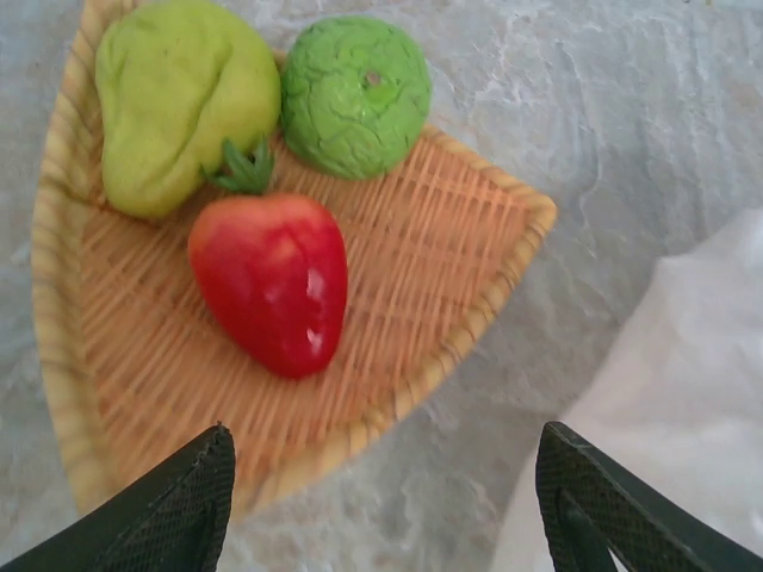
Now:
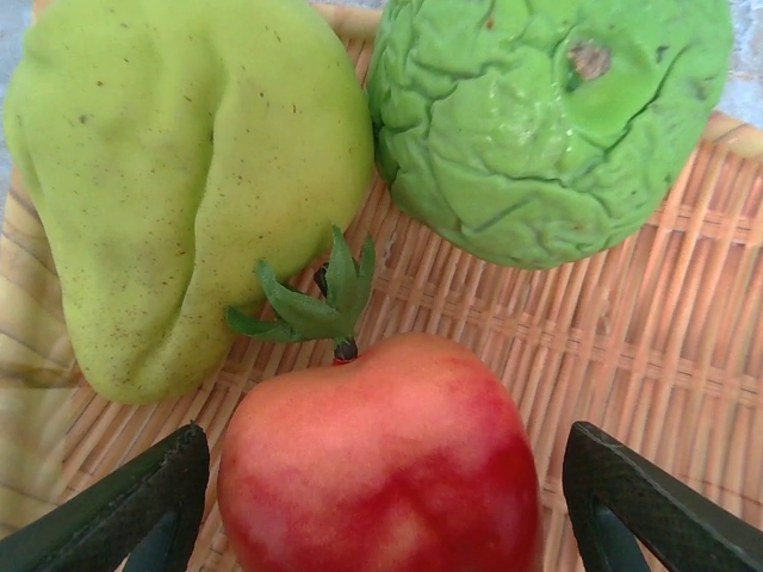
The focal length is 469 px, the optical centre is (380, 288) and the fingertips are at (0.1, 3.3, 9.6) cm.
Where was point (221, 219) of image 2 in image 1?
[214, 112]
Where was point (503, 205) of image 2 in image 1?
[338, 129]
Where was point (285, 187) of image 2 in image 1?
[245, 105]
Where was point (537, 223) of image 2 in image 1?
[351, 141]
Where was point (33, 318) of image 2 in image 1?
[70, 161]
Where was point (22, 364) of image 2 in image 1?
[65, 183]
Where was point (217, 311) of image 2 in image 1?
[196, 165]
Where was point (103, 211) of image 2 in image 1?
[157, 97]
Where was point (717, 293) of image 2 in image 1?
[441, 215]
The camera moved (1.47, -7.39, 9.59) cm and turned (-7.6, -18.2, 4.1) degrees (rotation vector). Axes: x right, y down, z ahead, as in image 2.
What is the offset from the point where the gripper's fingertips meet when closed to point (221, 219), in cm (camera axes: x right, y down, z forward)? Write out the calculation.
Same point in image 1: (214, 112)
Lens distortion: small
Corrected for the turn = (214, 112) rotated by (7.6, 18.2, -4.1) degrees = (351, 58)
Shift in y = 58 - 219 = -161 px
Pixels from centre = 58 - 288 = -230 px
Depth = (focal length * move down - pixels from centre * move ahead) / shift = (469 * (-7.39) - (-230) * 9.59) / (-161) = (-3465.91 - (-2205.7)) / (-161) = -1260.21 / (-161) = 7.8 cm
Right of the camera = (x - centre x) * depth / focal length = (221 - 380) * 7.8 / 469 = -2.6 cm
Down from the camera = (y - centre y) * depth / focal length = (219 - 288) * 7.8 / 469 = -1.1 cm
From the fingertips = (right, down, depth) - fingertips = (-2.6, -1.1, 7.8) - (0.1, 3.3, 9.6) = (-2.7, -4.4, -1.8) cm
Between the fingers? no
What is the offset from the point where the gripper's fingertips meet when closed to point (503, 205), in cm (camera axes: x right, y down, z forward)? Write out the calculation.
Same point in image 1: (338, 129)
Lens distortion: small
Corrected for the turn = (338, 129) rotated by (7.6, 18.2, -4.1) degrees = (476, 50)
Shift in y = 50 - 205 = -155 px
Pixels from centre = 50 - 288 = -238 px
Depth = (focal length * move down - pixels from centre * move ahead) / shift = (469 * (-7.39) - (-238) * 9.59) / (-155) = (-3465.91 - (-2282.42)) / (-155) = -1183.49 / (-155) = 7.6 cm
Right of the camera = (x - centre x) * depth / focal length = (503 - 380) * 7.6 / 469 = 2.0 cm
Down from the camera = (y - centre y) * depth / focal length = (205 - 288) * 7.6 / 469 = -1.3 cm
From the fingertips = (right, down, depth) - fingertips = (2.0, -1.3, 7.6) - (0.1, 3.3, 9.6) = (1.9, -4.6, -2.0) cm
Between the fingers? no
